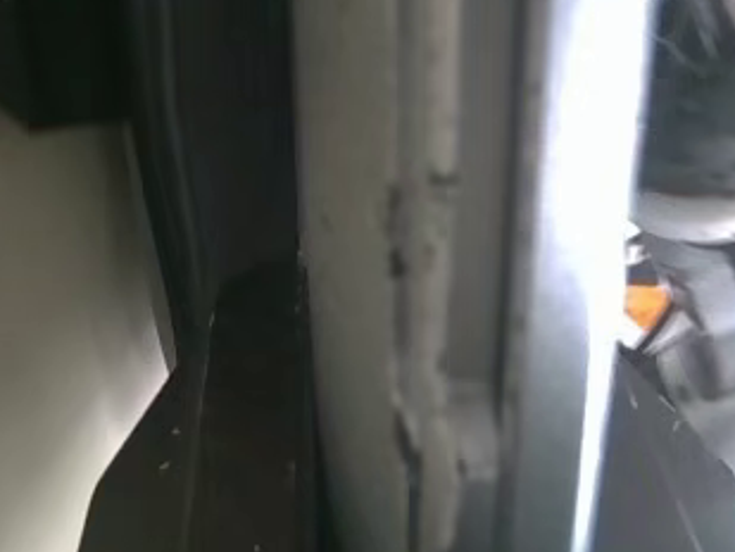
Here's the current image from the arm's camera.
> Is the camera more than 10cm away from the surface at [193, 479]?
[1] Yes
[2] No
[2]
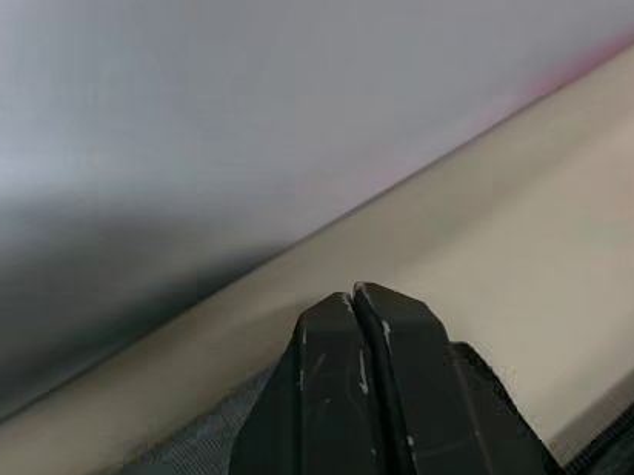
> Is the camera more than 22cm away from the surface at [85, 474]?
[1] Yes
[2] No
[2]
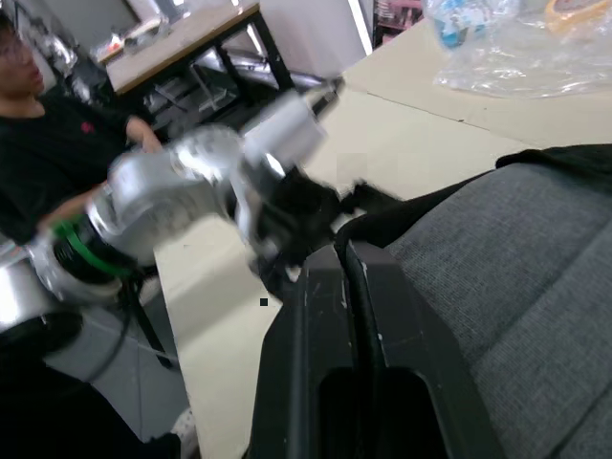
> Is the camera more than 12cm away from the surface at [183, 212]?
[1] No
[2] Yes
[2]
